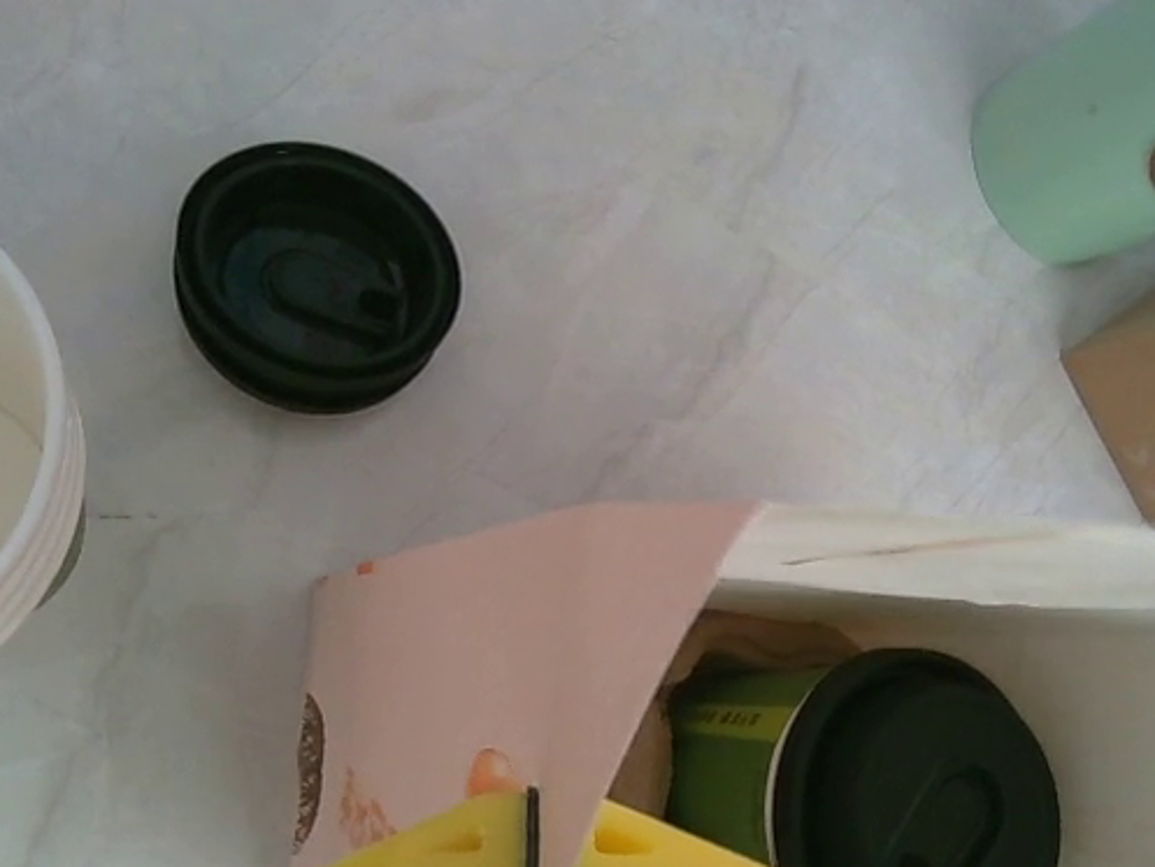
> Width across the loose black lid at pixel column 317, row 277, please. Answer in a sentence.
The real-world width of the loose black lid at pixel column 317, row 277 is close to 8.7 cm.
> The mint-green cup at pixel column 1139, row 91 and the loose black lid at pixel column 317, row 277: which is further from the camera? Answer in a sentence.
Comparing how far the mint-green cup at pixel column 1139, row 91 and the loose black lid at pixel column 317, row 277 are from the camera, the farther is the mint-green cup.
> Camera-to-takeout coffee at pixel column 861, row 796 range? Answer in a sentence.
The estimated depth of the takeout coffee at pixel column 861, row 796 from the camera is 22.7 cm.
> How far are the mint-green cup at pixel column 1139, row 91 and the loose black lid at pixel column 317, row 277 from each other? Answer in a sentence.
The vector from the mint-green cup at pixel column 1139, row 91 to the loose black lid at pixel column 317, row 277 has a length of 34.0 cm.
